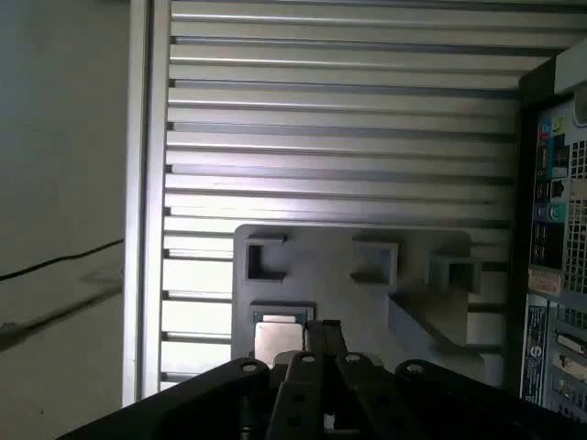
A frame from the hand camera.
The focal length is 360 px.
> Depth difference? the point at [13, 104] vs. the point at [204, 213]. Answer in cm. No need to be exact. Answer in a sentence.
It's 83 cm farther away.
> Would you say the point at [344, 52] sits under 10 cm away from the camera?
No
> how far between the point at [112, 389] and the point at [138, 27]
Answer in cm. No need to be exact. Answer in a sentence.
They're about 123 cm apart.
